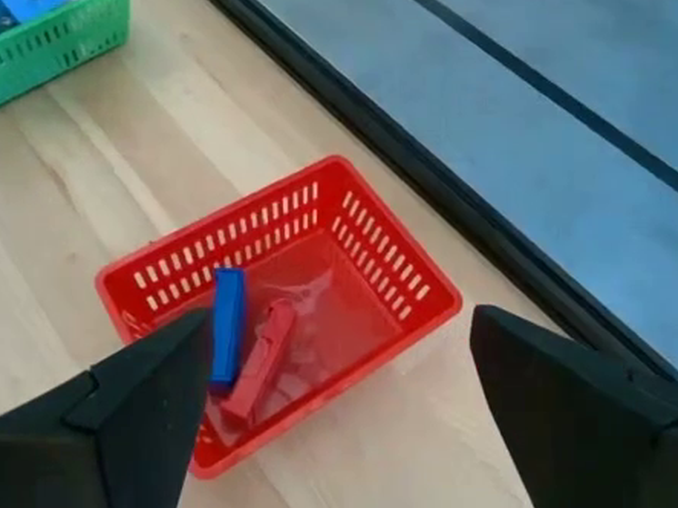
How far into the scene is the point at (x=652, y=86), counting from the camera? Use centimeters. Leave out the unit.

174.4

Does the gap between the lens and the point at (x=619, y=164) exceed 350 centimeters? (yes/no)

no

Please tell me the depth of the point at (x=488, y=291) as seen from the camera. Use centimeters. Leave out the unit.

32.6

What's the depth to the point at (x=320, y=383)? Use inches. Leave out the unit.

11.0

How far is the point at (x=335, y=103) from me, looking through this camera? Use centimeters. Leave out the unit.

37.3

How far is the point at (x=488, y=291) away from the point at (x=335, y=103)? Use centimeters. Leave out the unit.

17.6

